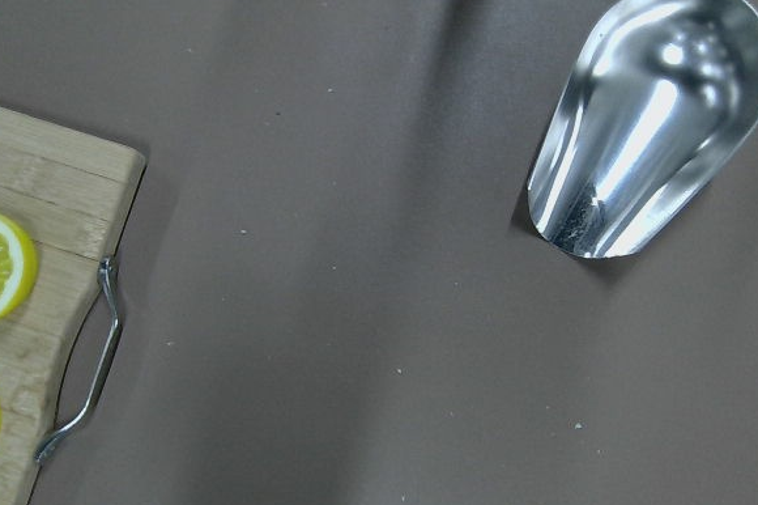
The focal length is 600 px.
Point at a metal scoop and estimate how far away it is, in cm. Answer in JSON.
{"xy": [647, 118], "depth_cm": 32.3}
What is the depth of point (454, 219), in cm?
34.8
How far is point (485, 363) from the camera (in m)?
0.342
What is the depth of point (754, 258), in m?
0.345
